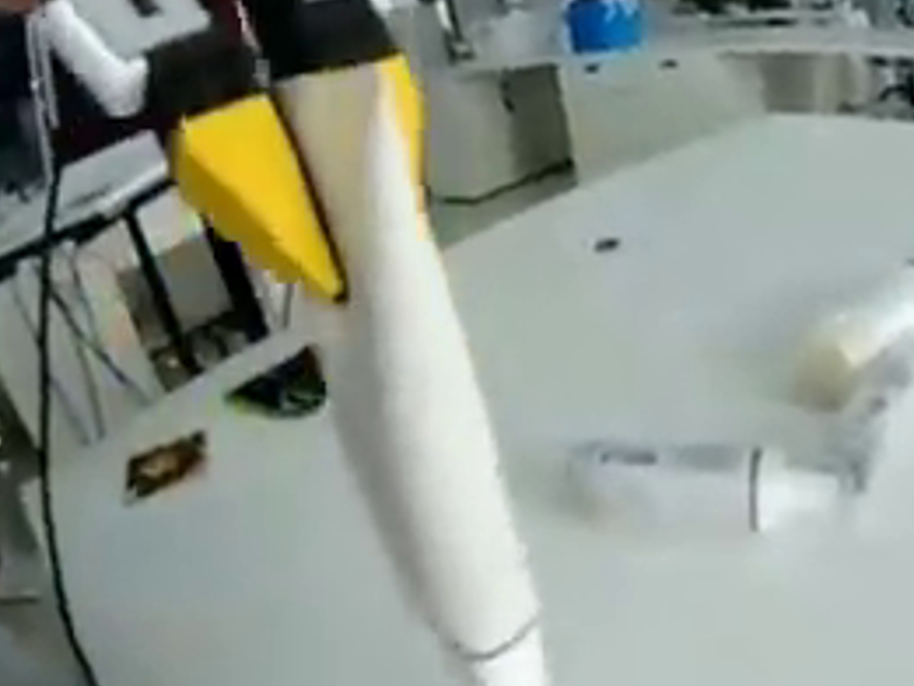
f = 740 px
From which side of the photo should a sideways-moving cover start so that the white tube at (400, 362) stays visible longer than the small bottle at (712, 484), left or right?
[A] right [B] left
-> [A]
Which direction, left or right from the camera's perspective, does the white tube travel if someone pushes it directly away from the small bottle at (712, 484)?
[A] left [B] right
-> [A]
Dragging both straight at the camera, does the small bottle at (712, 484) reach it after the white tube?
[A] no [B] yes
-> [B]
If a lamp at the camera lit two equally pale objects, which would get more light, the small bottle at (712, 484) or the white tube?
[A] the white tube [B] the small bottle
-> [A]
